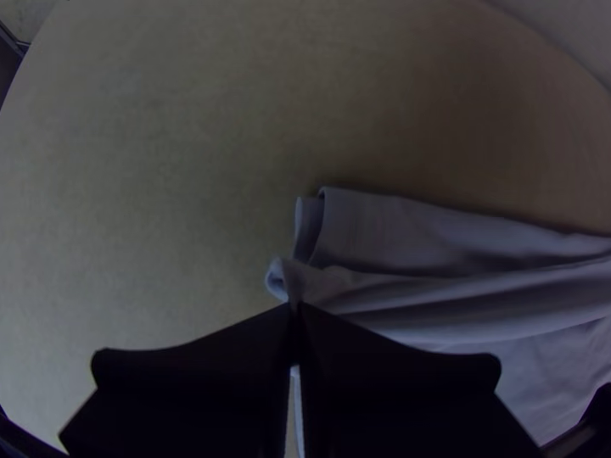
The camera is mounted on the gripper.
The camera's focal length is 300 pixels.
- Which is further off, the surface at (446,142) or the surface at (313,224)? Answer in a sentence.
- The surface at (446,142) lies farther out.
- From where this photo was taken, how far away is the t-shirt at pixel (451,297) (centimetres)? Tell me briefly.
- Estimated at 15.0 cm.
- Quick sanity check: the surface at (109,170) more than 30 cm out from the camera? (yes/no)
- no
